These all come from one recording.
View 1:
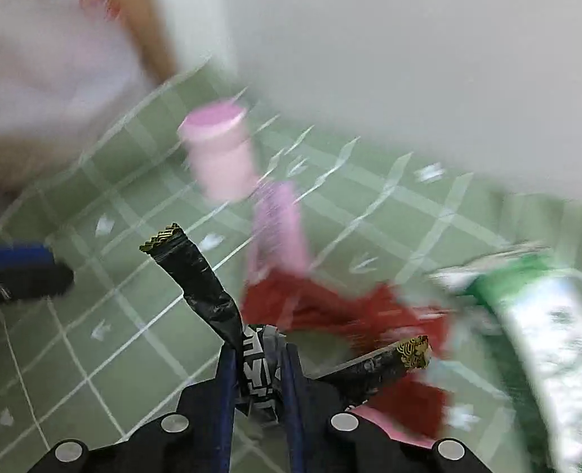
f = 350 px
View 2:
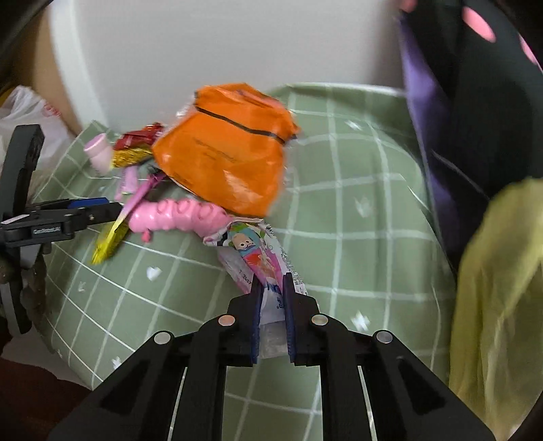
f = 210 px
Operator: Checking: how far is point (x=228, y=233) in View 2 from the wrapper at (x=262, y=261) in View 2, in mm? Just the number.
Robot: 33
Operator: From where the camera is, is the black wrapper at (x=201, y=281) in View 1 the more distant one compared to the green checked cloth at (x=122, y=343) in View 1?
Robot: no
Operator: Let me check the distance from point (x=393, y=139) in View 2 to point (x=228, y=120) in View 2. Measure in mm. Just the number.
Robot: 176
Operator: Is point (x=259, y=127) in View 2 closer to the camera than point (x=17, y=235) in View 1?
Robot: yes
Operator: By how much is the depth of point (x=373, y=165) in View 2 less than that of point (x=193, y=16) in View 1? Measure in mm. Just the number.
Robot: 110
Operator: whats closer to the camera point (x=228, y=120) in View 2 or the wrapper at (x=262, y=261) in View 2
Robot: wrapper at (x=262, y=261) in View 2
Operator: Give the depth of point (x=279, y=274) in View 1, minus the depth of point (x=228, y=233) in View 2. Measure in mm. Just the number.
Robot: 44
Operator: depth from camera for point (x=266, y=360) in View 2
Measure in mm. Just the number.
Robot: 130
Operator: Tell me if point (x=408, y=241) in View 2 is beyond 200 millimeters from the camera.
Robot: no
